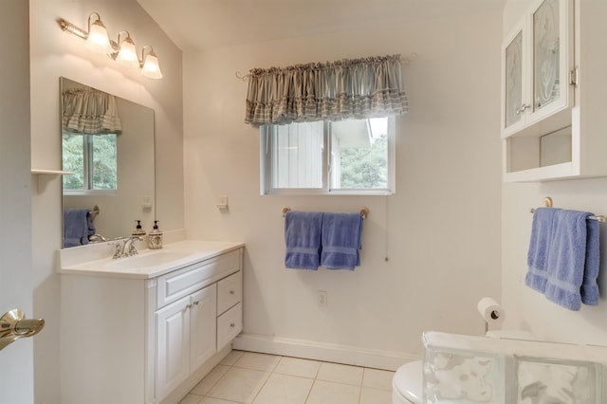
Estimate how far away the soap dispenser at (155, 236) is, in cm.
224.2
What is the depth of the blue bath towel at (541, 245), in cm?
138.3
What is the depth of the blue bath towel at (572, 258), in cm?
116.6
